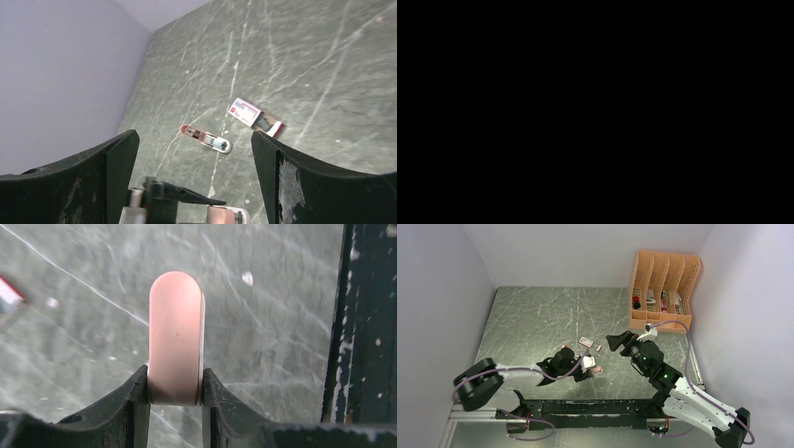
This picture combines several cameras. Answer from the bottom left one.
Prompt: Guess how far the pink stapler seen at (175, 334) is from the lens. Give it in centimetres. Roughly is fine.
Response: 11 cm

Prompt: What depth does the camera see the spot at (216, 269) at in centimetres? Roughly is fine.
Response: 22 cm

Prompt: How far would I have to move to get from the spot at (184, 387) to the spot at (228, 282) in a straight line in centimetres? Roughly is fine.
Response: 12 cm

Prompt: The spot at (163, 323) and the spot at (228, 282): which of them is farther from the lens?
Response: the spot at (228, 282)

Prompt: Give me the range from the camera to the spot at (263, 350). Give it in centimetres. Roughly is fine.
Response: 20 cm

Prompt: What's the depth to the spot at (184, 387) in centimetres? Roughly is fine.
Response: 12 cm

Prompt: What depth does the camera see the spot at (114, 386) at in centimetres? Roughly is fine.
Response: 19 cm

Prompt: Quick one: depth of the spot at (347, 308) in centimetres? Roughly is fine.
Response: 21 cm

